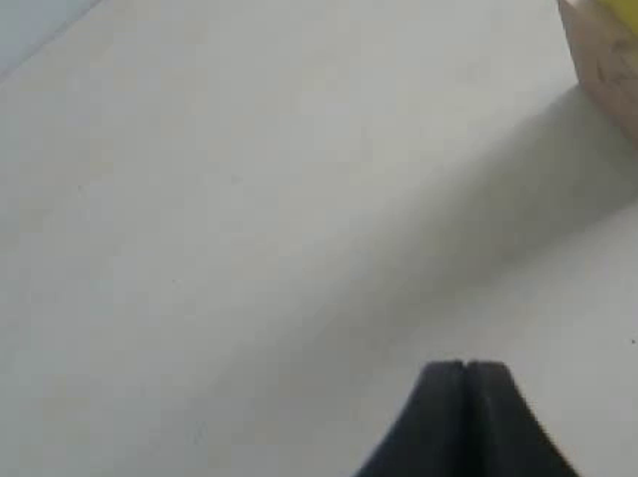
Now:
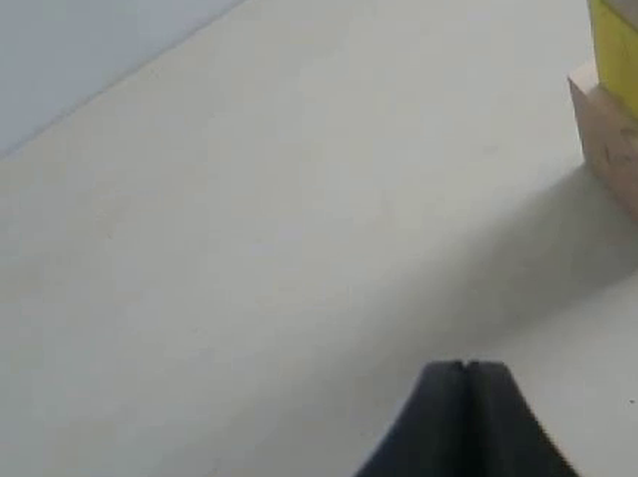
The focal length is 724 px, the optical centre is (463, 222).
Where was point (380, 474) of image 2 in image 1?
on the gripper
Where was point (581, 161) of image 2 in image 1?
[574, 81]
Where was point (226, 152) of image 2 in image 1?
[196, 90]
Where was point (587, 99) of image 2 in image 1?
[575, 11]
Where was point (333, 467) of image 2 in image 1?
[324, 420]
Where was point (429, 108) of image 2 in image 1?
[409, 30]
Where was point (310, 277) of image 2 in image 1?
[290, 221]
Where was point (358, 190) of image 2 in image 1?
[337, 125]
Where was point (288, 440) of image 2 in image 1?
[276, 394]
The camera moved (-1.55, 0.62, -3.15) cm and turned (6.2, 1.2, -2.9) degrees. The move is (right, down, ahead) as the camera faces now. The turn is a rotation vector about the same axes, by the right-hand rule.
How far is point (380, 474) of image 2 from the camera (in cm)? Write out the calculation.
Same point in image 1: it moves with the camera, so can't triangulate
Depth ≈ 8.2 cm
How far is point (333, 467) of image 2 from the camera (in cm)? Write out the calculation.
Same point in image 1: (324, 420)
Lens distortion: small
Corrected for the turn = (324, 420) rotated by (-6.2, -1.2, 2.9) degrees = (291, 500)
Disparity in x = 291 - 333 = -42 px
Pixels from centre = 291 - 463 = -172 px
Depth = (focal length * move right - pixels from centre * move ahead) / disparity = (724 * (-1.55) - (-172) * (-3.15)) / (-42) = (-1122.2 - 541.8) / (-42) = -1664 / (-42) = 39.6 cm
